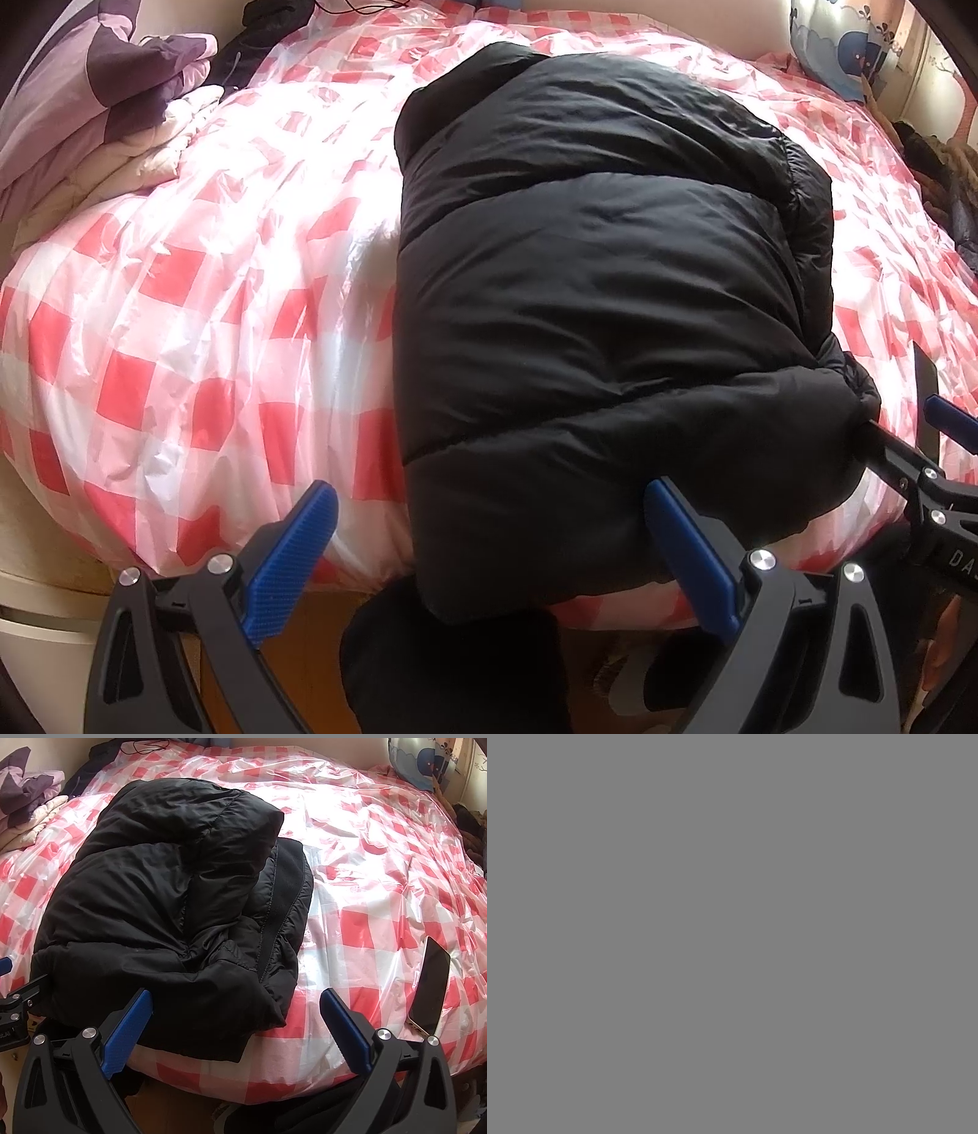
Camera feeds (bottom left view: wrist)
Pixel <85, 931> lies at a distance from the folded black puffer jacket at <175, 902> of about 8 cm.
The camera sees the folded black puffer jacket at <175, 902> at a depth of 16 cm.
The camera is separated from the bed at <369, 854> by 36 cm.
